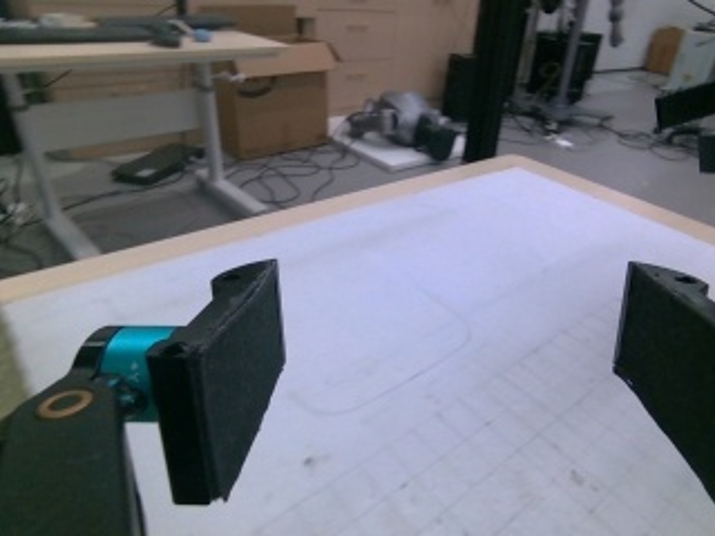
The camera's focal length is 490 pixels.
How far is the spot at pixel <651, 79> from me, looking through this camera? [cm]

439.8

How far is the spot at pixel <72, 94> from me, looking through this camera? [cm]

173.7

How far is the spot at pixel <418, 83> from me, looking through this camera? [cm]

327.9

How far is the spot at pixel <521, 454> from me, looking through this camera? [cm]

26.9

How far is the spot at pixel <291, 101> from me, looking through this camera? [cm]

249.3

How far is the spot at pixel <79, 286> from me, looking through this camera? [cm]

40.0

